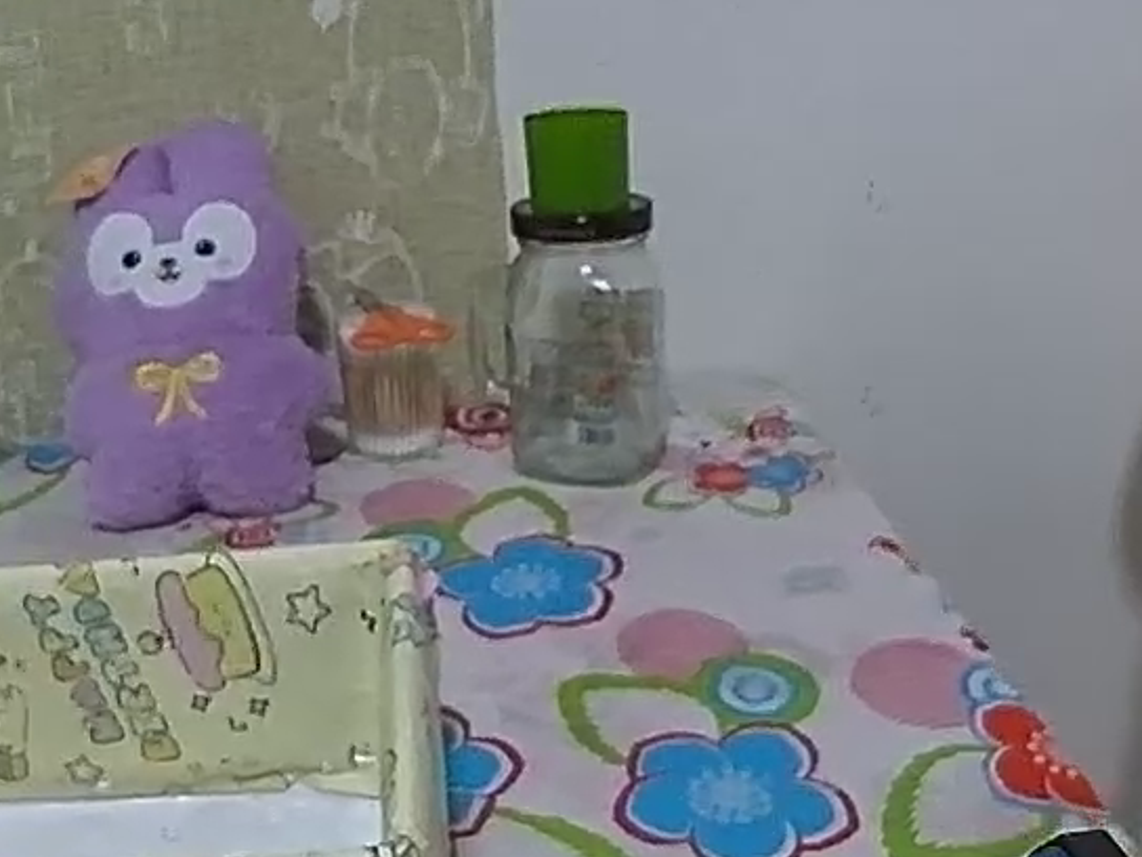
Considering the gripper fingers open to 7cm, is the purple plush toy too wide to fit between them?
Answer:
yes
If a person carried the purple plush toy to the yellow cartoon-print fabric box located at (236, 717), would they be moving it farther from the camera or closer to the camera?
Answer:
closer
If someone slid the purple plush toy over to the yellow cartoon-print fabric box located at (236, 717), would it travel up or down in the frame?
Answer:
down
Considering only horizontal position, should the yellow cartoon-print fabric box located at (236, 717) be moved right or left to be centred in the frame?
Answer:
right
